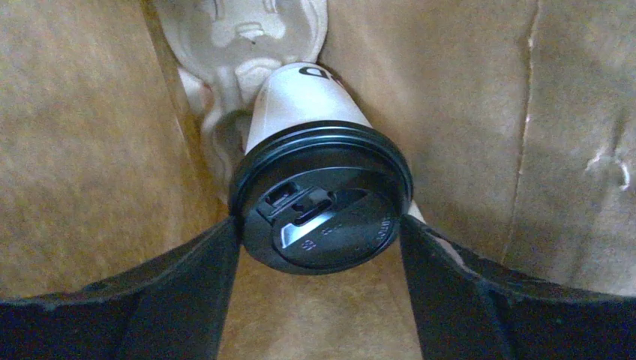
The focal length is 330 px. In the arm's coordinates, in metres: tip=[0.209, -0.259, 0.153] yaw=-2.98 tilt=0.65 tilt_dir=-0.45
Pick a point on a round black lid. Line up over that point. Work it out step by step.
Round black lid: at (321, 191)
Where the gripper would land: (318, 221)
Offset right in the image ≈ 0.004 m
Offset up in the image ≈ 0.020 m
Image right, in the arm's axes = (cos(yaw), sin(yaw)) = (cos(-2.98), sin(-2.98)) = (-0.987, -0.161)
Image up, in the arm's axes = (-sin(yaw), cos(yaw)) = (0.161, -0.987)
Move = offset right × image right + offset up × image up = 0.004 × (-0.987, -0.161) + 0.020 × (0.161, -0.987) = (-0.001, -0.020) m
Target = tip + move = (0.209, -0.259) + (-0.001, -0.020) = (0.208, -0.279) m
Length of the move = √((-0.001)² + (-0.020)²) = 0.02002 m
Lined up before moving (within 0.02 m)? 0.02002 ≥ 0.02, so no
